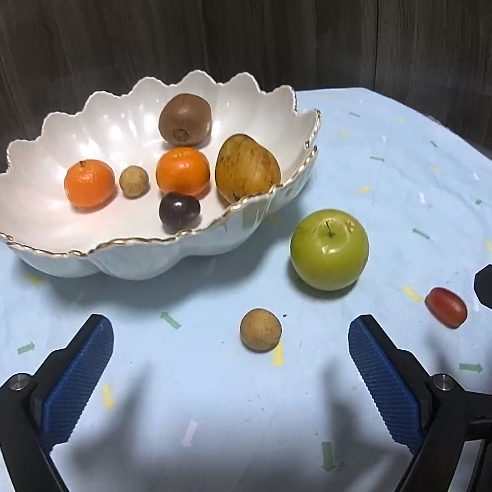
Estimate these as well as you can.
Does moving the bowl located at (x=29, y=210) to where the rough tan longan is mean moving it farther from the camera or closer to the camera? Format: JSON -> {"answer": "closer"}
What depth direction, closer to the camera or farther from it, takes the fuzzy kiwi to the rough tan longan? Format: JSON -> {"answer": "closer"}
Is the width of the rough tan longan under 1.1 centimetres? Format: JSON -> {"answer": false}
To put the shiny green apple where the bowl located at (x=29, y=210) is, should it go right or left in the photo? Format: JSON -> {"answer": "left"}
